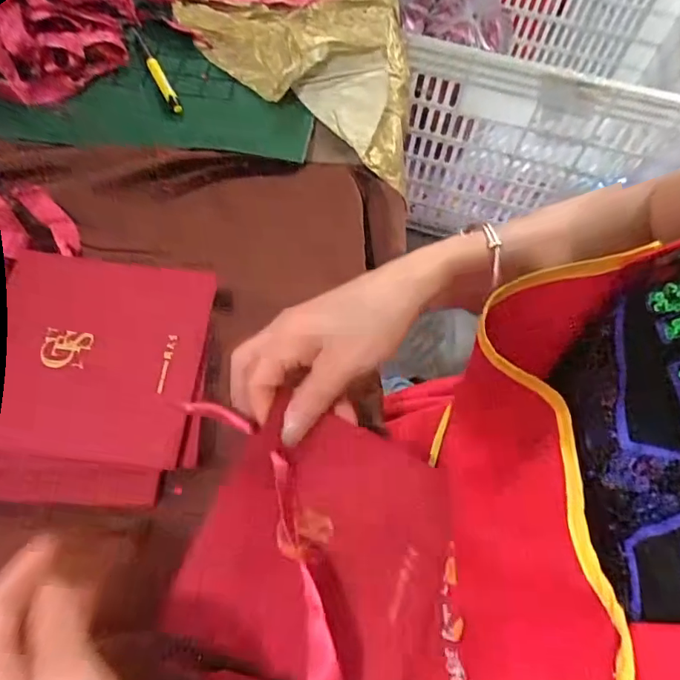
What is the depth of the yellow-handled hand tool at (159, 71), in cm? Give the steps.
Edge pixels: (132, 29), (181, 114)
Real size parallel to the image plane ~ 9.5 cm
Size in pixels = sqrt((181 - 132)**2 + (114 - 29)**2) = 98 px
Focal length ~ 500 px
Depth = focal length * real size / size in pixels = 500 * 9.5 / 98 = 48.5 cm
